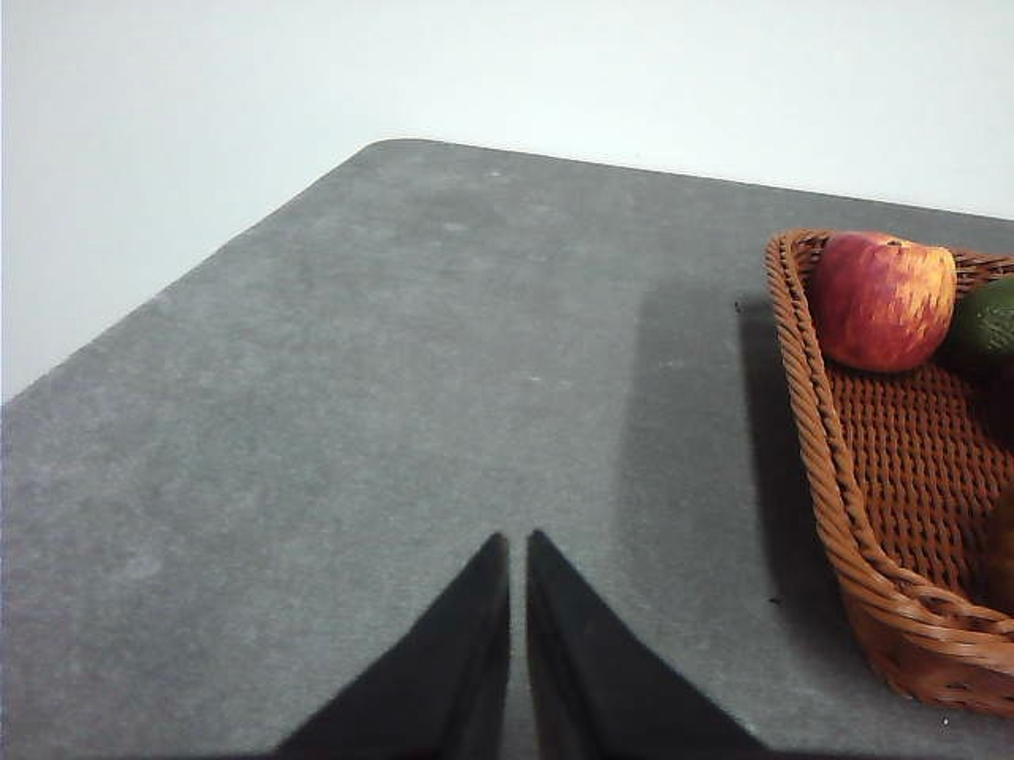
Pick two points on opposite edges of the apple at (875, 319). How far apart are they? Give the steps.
Actual span: about 6.7 cm
Edge pixels: (863, 368), (896, 237)
Span in pixels = sqrt((896 - 863)^2 + (368 - 237)^2) = 135 px
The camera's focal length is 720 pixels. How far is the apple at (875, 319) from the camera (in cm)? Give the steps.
Depth = focal length * actual span / span in pixels = 720 * 6.7 / 135 = 35.7 cm
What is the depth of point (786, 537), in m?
0.294
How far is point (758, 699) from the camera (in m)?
0.232
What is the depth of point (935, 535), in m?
0.288
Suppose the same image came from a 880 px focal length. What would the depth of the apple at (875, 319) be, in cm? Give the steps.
Depth = focal length * actual span / span in pixels = 880 * 6.7 / 135 = 43.7 cm
